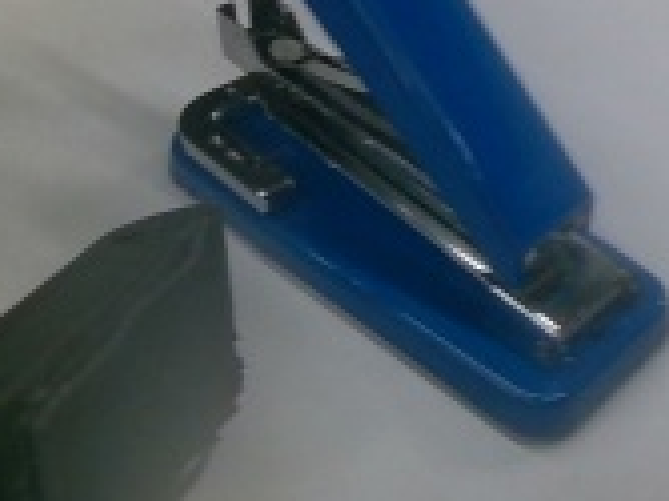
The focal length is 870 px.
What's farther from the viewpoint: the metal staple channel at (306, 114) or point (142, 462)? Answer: The metal staple channel at (306, 114).
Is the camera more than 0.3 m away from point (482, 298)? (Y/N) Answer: N.
